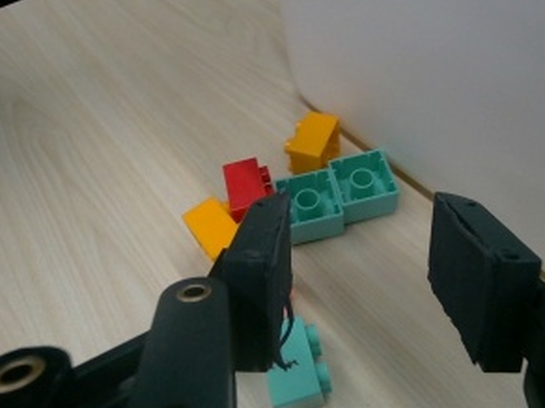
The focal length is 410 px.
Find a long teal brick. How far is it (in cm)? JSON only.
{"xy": [336, 198], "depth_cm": 21.1}
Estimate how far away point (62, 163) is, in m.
0.27
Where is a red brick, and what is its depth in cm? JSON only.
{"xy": [245, 183], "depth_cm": 21.0}
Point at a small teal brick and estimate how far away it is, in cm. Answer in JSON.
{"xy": [299, 373], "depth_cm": 15.6}
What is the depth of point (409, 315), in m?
0.20
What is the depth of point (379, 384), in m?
0.18
